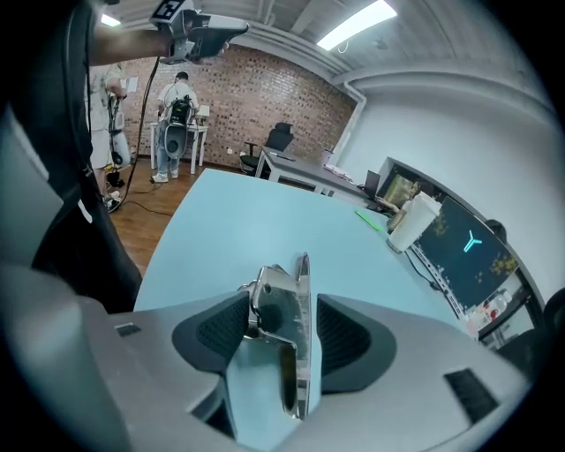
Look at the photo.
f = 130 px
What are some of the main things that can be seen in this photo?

There are gripper jaws holding a shiny metal object, a table, a monitor, an office chair, people in the background and a brick wall.

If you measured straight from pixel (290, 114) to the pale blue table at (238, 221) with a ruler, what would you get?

My estimate is 2.624 metres.

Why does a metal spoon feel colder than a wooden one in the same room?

Metal conducts heat away from your hand faster than wood does.

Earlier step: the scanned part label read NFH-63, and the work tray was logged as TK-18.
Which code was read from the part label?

NFH-63

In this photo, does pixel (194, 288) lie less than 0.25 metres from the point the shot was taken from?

yep

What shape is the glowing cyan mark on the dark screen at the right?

A three-armed Y shape

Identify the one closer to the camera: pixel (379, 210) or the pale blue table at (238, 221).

The pale blue table at (238, 221).

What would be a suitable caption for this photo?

A gripper holds a shiny metal object over a pale blue table in a brick-walled workspace.

